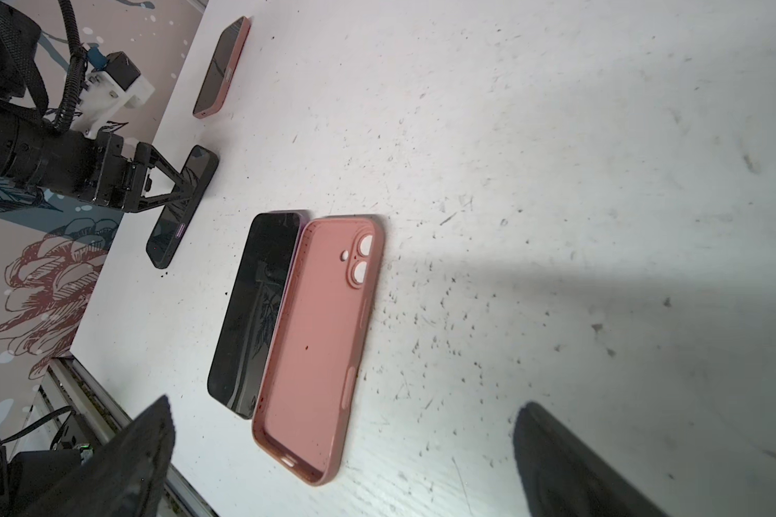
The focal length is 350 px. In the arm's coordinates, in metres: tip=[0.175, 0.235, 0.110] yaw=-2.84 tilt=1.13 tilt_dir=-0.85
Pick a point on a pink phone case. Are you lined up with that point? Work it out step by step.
Pink phone case: at (316, 349)
Where the gripper would land if it went straight down: (482, 422)
Error right in the image: about -0.101 m
Error up in the image: about 0.041 m
Image right, in the arm's axes = (cos(yaw), sin(yaw)) = (cos(-2.84), sin(-2.84)) = (-0.955, -0.297)
Image up, in the arm's axes = (-sin(yaw), cos(yaw)) = (0.297, -0.955)
Move = error right * image right + error up * image up = -0.101 * (-0.955, -0.297) + 0.041 * (0.297, -0.955) = (0.109, -0.009) m
New position = tip + move = (0.175, 0.235) + (0.109, -0.009) = (0.284, 0.226) m
Length of the move = sqrt(0.109^2 + (-0.009)^2) = 0.109 m
Lined up (within 0.02 m)? 0.109 >= 0.02, so no
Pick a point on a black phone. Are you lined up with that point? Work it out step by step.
Black phone: at (202, 161)
Where the gripper would land if it went straight down: (482, 422)
Error right in the image: about -0.286 m
Error up in the image: about 0.268 m
Image right, in the arm's axes = (cos(yaw), sin(yaw)) = (cos(-2.84), sin(-2.84)) = (-0.955, -0.297)
Image up, in the arm's axes = (-sin(yaw), cos(yaw)) = (0.297, -0.955)
Move = error right * image right + error up * image up = -0.286 * (-0.955, -0.297) + 0.268 * (0.297, -0.955) = (0.353, -0.171) m
New position = tip + move = (0.175, 0.235) + (0.353, -0.171) = (0.528, 0.064) m
Length of the move = sqrt(0.353^2 + (-0.171)^2) = 0.392 m
Lined up (within 0.02 m)? 0.392 >= 0.02, so no
